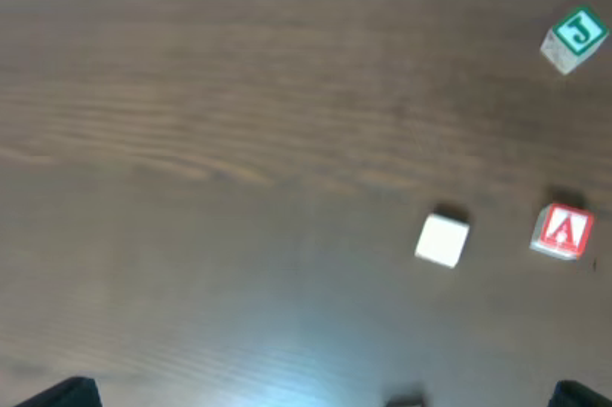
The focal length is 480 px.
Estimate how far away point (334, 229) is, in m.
0.400
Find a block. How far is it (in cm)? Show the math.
Location: (574, 39)
Edges: (558, 24), (590, 55)
Apparent size = sqrt((590 - 558)**2 + (55 - 24)**2) = 45 px
Real size ~ 3.2 cm
Depth = focal length * real size / apparent size = 480 * 3.2 / 45 = 34.1 cm
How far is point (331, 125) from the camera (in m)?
0.410
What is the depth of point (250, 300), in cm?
40.9
